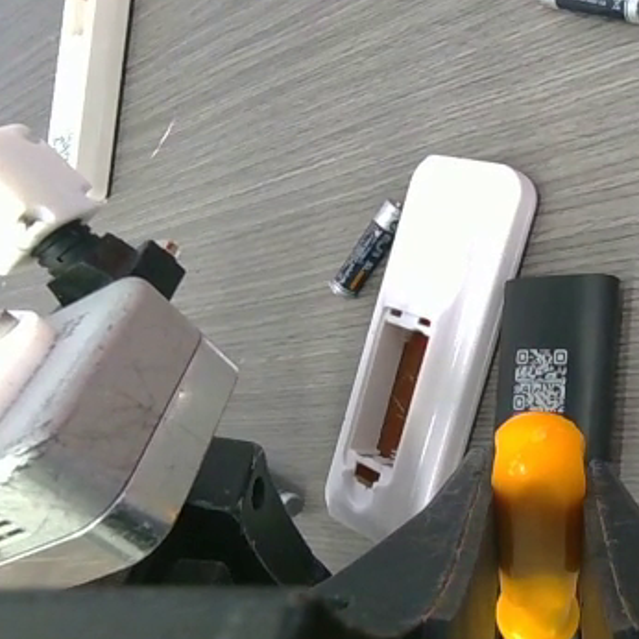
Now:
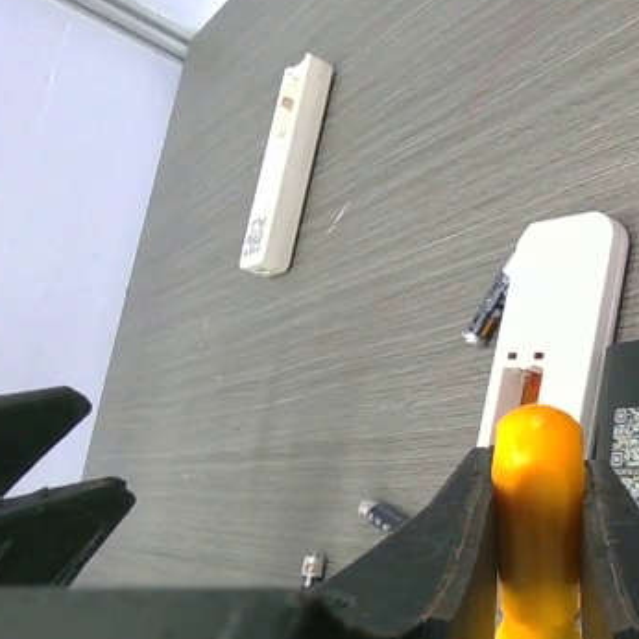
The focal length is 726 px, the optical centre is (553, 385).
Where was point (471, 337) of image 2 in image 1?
[338, 287]
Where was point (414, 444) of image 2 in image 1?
[281, 402]
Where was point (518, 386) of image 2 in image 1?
[398, 346]
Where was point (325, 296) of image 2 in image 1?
[158, 232]
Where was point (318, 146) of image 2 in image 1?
[127, 48]
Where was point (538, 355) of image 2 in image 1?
[423, 321]
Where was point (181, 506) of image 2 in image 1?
hidden
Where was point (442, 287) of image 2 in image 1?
[298, 227]
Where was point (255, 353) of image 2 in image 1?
hidden
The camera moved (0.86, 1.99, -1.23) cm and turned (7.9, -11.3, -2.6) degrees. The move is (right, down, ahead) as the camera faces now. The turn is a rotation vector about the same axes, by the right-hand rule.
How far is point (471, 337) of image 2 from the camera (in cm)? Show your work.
Same point in image 1: (338, 287)
Lens distortion: small
Corrected for the turn = (338, 287) rotated by (-7.9, 11.3, 2.6) degrees = (491, 384)
Disparity in y = 384 − 337 = 47 px
Pixels from centre = 384 − 385 = -1 px
Depth = (focal length × move down − pixels from centre × move ahead) / disparity = (726 × 1.99 − (-1) × (-1.23)) / 47 = (1444.74 − 1.23) / 47 = 1443.51 / 47 = 30.7 cm
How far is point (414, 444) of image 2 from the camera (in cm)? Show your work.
Same point in image 1: (281, 402)
Lens distortion: small
Corrected for the turn = (281, 402) rotated by (-7.9, 11.3, 2.6) degrees = (430, 491)
Disparity in y = 491 − 444 = 47 px
Pixels from centre = 491 − 385 = 106 px
Depth = (focal length × move down − pixels from centre × move ahead) / disparity = (726 × 1.99 − 106 × (-1.23)) / 47 = (1444.74 − (-130.38)) / 47 = 1575.12 / 47 = 33.5 cm
